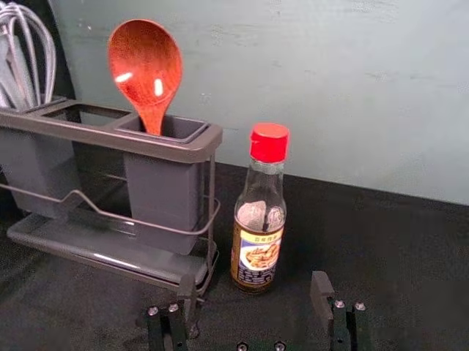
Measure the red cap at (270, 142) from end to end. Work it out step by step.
Actual size ≈ 2.7 cm
Edge pixels: (251, 142), (287, 142)
Size in pixels = 287 − 251 = 36 px
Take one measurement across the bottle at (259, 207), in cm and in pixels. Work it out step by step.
Actual size ≈ 4.3 cm
Edge pixels: (236, 204), (285, 211)
Size in pixels = √((285 − 236)² + (211 − 204)²) = 49 px
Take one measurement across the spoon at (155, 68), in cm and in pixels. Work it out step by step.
Actual size ≈ 6.0 cm
Edge pixels: (121, 91), (179, 53)
Size in pixels = √((179 − 121)² + (91 − 53)²) = 69 px
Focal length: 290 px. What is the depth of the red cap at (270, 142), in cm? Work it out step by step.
Distance = focal length × actual size / size in pixels = 290 × 2.7 / 36 = 21.8 cm
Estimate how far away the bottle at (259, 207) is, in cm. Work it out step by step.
Distance = focal length × actual size / size in pixels = 290 × 4.3 / 49 = 25.4 cm
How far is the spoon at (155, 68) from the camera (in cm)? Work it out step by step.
Distance = focal length × actual size / size in pixels = 290 × 6.0 / 69 = 25.2 cm
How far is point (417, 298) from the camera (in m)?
0.30
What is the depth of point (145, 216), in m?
0.26
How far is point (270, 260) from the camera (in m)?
0.27
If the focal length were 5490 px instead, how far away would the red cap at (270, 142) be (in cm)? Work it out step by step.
Distance = focal length × actual size / size in pixels = 5490 × 2.7 / 36 = 411.8 cm
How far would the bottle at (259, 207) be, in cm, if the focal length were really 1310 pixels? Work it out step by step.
Distance = focal length × actual size / size in pixels = 1310 × 4.3 / 49 = 115.0 cm
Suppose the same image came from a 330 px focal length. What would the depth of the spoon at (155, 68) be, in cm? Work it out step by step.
Distance = focal length × actual size / size in pixels = 330 × 6.0 / 69 = 28.7 cm
